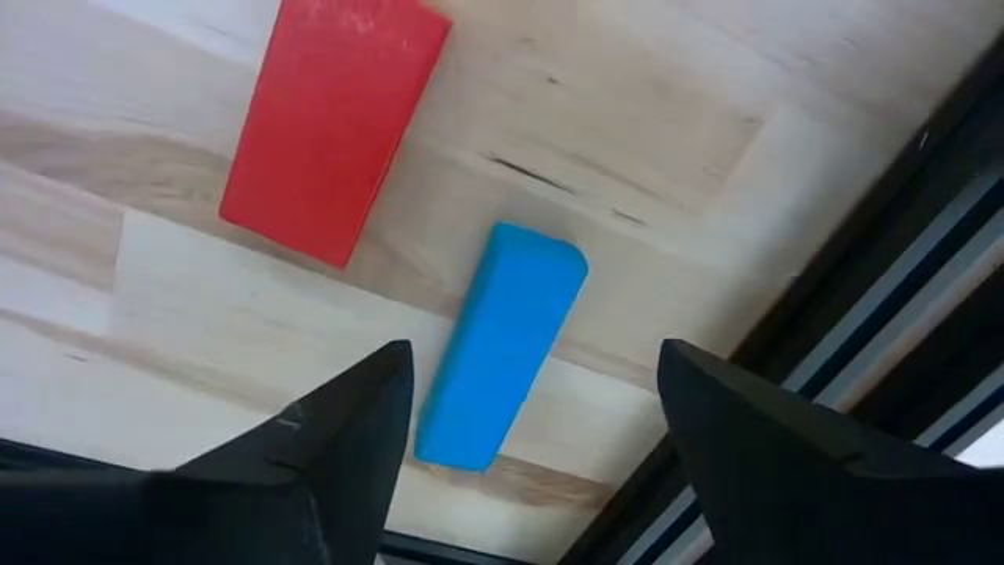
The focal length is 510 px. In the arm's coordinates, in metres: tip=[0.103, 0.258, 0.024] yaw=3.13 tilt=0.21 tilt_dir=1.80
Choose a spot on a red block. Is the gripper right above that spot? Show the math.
Red block: pixel (353, 47)
Spot straight below the gripper: (538, 310)
Gap right in the image ≈ -0.038 m
Gap up in the image ≈ 0.060 m
Image right, in the arm's axes = (cos(yaw), sin(yaw)) = (cos(3.13), sin(3.13)) = (-1.000, 0.012)
Image up, in the arm's axes = (-sin(yaw), cos(yaw)) = (-0.012, -1.000)
Move = gap right × image right + gap up × image up = -0.038 × (-1.000, 0.012) + 0.060 × (-0.012, -1.000) = (0.037, -0.060) m
Goal = tip + move = (0.103, 0.258) + (0.037, -0.060) = (0.140, 0.198) m
Distance to move = √(0.037² + (-0.060)²) = 0.070 m
Lined up (within 0.02 m)? 0.070 ≥ 0.02, so no
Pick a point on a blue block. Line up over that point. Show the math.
Blue block: pixel (531, 269)
Spot straight below the gripper: (538, 310)
Gap right in the image ≈ -0.002 m
Gap up in the image ≈ 0.011 m
Image right, in the arm's axes = (cos(yaw), sin(yaw)) = (cos(3.13), sin(3.13)) = (-1.000, 0.012)
Image up, in the arm's axes = (-sin(yaw), cos(yaw)) = (-0.012, -1.000)
Move = gap right × image right + gap up × image up = -0.002 × (-1.000, 0.012) + 0.011 × (-0.012, -1.000) = (0.002, -0.011) m
Goal = tip + move = (0.103, 0.258) + (0.002, -0.011) = (0.105, 0.247) m
Distance to move = √(0.002² + (-0.011)²) = 0.011 m
Already lined up (within 0.02 m)? 0.011 < 0.02, so yes
